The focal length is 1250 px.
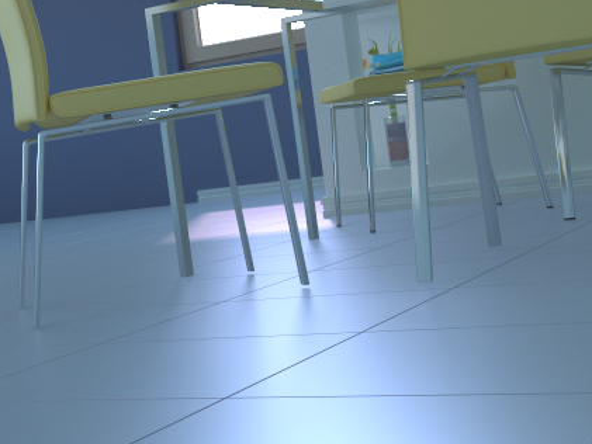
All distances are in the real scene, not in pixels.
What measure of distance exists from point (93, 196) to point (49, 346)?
529cm

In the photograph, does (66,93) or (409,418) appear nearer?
(409,418)

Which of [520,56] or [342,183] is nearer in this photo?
[520,56]

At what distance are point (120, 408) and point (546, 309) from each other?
578mm

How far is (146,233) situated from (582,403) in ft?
10.9

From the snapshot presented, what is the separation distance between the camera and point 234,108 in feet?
21.4

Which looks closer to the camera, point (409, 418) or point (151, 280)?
point (409, 418)

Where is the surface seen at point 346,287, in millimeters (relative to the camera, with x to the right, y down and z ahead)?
(79, 105, 2031)

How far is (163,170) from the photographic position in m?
6.75

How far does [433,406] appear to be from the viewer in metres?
1.09

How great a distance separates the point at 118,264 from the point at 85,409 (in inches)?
72.2

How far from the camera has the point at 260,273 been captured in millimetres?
2429

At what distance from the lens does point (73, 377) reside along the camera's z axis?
1.46 metres

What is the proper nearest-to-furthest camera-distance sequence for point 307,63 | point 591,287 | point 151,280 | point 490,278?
point 591,287 < point 490,278 < point 151,280 < point 307,63

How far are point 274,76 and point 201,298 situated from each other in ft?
1.30

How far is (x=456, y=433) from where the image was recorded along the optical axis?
991mm

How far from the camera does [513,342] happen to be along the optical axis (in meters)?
1.36

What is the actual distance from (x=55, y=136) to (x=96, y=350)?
0.75 m

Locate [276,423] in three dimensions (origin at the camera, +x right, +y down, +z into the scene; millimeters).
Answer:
(-18, 175, 1094)

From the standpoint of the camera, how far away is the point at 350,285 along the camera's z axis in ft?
6.71

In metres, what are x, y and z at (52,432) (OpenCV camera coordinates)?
(-0.23, 0.20, 1.16)

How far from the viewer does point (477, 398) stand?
1108 mm

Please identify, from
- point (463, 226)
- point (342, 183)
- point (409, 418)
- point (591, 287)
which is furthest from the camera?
point (342, 183)
